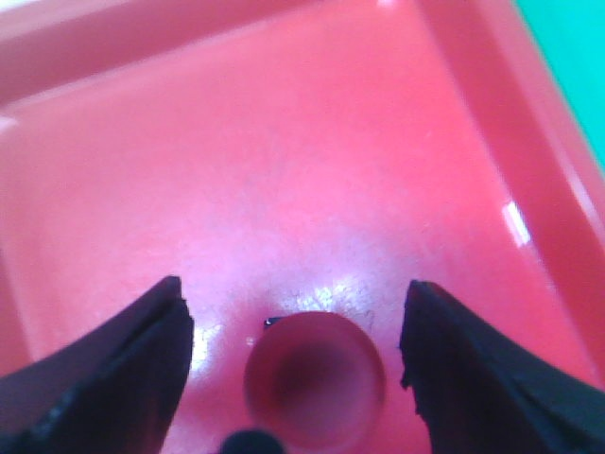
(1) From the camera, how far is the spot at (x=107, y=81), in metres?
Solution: Depth: 0.216 metres.
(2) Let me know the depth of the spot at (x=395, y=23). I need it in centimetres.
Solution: The depth is 23.1 centimetres.
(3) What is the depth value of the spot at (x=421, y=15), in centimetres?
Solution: The camera is 23.0 centimetres from the spot at (x=421, y=15).
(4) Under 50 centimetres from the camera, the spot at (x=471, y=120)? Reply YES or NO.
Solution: YES
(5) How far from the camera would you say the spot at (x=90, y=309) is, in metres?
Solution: That's 0.194 metres.
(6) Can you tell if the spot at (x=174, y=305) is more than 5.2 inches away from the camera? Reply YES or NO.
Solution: NO
